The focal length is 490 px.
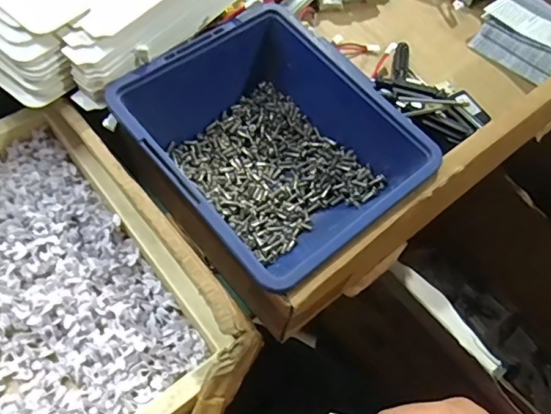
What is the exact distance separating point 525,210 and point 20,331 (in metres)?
0.781

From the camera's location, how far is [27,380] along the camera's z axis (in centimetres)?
22.4

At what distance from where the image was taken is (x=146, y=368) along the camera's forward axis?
0.232 metres

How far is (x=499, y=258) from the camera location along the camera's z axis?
2.898ft

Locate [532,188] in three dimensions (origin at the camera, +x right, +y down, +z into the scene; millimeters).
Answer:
(401, -28, 790)

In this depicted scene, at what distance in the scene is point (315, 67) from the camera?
287mm

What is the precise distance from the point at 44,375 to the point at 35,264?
2.23 inches

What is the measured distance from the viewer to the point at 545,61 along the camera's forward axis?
0.364 metres

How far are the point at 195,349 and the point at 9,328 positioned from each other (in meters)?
0.092

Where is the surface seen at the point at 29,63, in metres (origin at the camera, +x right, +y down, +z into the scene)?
(-0.120, -0.070, 0.232)

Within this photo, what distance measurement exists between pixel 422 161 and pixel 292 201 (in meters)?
0.075

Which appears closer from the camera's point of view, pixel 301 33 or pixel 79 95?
pixel 79 95

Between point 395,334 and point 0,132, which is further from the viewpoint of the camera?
point 395,334

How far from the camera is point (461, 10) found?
0.402 m

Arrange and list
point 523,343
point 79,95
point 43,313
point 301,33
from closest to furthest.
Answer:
point 43,313
point 79,95
point 301,33
point 523,343

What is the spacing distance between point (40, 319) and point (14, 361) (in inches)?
0.90

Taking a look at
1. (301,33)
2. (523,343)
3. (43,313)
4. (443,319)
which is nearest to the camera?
(43,313)

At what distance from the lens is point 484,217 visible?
0.860 metres

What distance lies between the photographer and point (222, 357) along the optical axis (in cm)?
21.3

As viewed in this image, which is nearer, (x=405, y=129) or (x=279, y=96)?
(x=405, y=129)

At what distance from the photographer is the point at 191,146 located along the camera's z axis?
0.973ft

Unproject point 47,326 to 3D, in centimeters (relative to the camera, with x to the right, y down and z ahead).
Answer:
(-11.1, 5.8, 23.0)
